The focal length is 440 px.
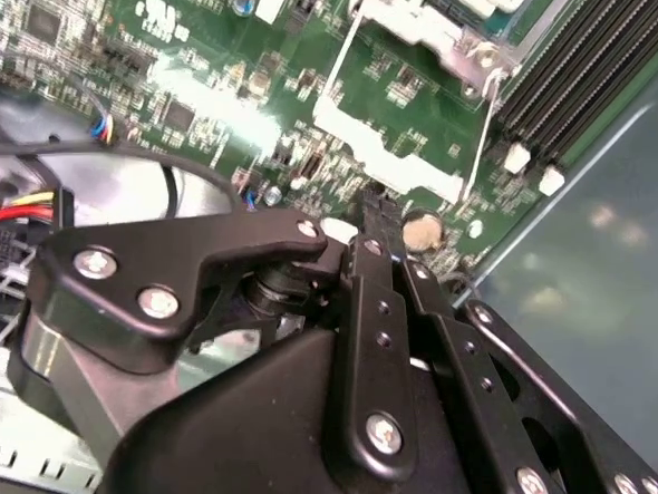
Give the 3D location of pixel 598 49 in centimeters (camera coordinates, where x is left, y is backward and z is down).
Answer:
(-10.8, -17.1, -7.9)

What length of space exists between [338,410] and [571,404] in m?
0.064

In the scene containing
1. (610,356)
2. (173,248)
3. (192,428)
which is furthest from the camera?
(610,356)

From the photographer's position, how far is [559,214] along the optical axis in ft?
0.651

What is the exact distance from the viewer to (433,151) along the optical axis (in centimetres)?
19.7

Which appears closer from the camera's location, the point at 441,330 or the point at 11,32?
the point at 441,330

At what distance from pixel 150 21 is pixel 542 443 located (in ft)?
0.623

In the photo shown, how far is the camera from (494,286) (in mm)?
217

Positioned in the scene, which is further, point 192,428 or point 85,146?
point 85,146

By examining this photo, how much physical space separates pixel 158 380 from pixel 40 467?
0.166 m

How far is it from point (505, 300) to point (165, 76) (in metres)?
0.180

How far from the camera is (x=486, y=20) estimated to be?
163 millimetres

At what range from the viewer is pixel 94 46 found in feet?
0.570

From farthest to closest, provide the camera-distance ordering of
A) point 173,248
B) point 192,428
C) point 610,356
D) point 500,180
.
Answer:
1. point 500,180
2. point 610,356
3. point 173,248
4. point 192,428

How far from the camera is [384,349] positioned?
0.084 metres

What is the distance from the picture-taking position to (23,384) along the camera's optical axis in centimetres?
7.9

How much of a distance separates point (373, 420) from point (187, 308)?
0.035 meters

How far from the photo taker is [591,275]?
0.170 metres

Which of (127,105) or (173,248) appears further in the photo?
(127,105)

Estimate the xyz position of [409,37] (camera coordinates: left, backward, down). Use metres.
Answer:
(-0.030, -0.161, -0.078)

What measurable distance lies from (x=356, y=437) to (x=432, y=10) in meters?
0.155

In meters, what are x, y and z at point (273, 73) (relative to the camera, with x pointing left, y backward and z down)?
(0.022, -0.179, -0.071)

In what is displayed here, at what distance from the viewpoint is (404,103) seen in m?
0.185
